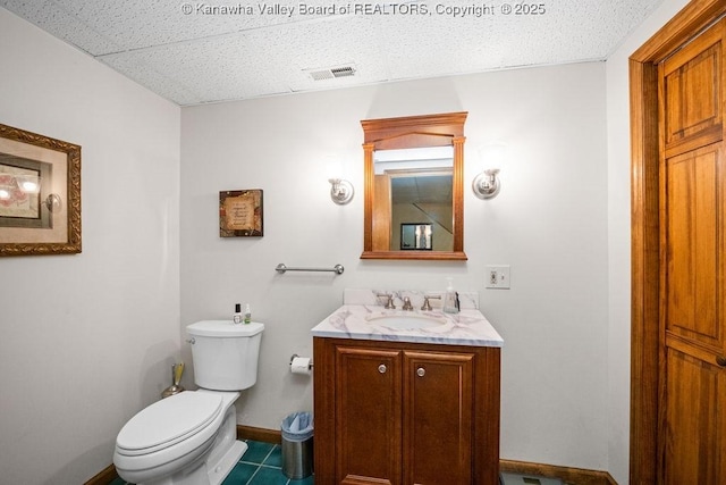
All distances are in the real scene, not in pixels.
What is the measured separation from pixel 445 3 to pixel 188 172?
1827mm

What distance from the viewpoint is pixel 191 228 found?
6.62 feet

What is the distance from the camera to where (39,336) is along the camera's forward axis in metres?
1.29

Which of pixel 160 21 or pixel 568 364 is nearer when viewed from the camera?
pixel 160 21

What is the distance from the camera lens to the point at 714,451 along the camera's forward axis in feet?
3.36

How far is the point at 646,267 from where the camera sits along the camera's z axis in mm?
1275

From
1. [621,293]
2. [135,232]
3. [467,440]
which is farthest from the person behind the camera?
[135,232]

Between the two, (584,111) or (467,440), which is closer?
(467,440)

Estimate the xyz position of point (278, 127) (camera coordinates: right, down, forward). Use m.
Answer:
(-0.55, -0.75, 1.90)

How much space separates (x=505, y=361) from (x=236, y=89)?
2302mm

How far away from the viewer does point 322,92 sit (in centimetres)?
184

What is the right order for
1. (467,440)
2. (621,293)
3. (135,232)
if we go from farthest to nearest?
(135,232) → (621,293) → (467,440)

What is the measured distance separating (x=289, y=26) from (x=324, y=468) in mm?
2021

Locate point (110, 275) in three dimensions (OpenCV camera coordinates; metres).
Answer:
(-1.39, 0.18, 1.60)

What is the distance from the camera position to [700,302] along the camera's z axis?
1087 mm

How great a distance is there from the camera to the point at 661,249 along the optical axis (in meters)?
1.25

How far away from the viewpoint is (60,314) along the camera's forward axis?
1368mm

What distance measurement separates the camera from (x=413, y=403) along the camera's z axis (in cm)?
125

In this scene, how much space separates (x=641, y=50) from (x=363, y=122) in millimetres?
1319

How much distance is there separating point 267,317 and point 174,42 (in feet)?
5.17

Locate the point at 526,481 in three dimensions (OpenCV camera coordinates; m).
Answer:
(0.87, 1.26, 1.53)

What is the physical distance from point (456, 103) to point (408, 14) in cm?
59

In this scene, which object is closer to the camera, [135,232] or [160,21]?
[160,21]
